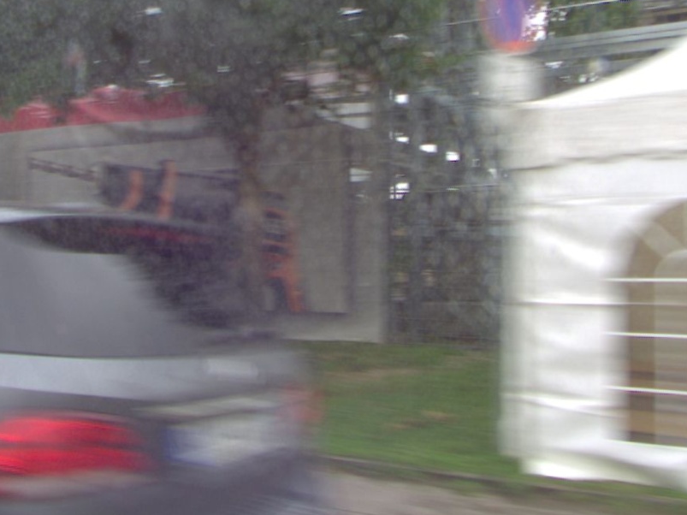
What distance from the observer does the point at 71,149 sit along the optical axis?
13.7m

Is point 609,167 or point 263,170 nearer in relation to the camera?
point 609,167

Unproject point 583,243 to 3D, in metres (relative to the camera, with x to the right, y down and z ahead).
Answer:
(1.49, -0.09, 5.60)

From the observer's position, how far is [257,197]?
9805mm

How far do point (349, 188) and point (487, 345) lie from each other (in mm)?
2686

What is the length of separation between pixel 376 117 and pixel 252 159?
2.41 meters

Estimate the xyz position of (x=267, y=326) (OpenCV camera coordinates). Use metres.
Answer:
(-0.29, 0.25, 3.15)

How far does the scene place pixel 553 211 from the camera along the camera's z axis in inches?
223

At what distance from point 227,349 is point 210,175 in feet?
33.3

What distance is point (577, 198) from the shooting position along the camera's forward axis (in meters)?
5.58

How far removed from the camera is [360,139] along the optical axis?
11.6 m

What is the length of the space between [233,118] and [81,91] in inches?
60.0

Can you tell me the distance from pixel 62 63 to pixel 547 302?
4983 millimetres

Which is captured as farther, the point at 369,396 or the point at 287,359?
the point at 369,396

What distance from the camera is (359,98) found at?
1159 centimetres

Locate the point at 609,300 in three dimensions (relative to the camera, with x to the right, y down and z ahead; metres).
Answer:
(1.62, 0.25, 5.52)

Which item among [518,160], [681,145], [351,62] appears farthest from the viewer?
[351,62]

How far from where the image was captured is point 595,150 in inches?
217

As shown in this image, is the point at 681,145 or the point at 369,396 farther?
the point at 369,396

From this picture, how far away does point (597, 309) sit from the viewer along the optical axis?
555 cm

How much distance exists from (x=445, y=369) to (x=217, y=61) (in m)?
4.28

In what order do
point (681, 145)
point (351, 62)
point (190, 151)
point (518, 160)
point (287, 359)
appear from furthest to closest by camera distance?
point (190, 151) > point (351, 62) > point (518, 160) > point (681, 145) > point (287, 359)

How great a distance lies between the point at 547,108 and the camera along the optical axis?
5619 mm
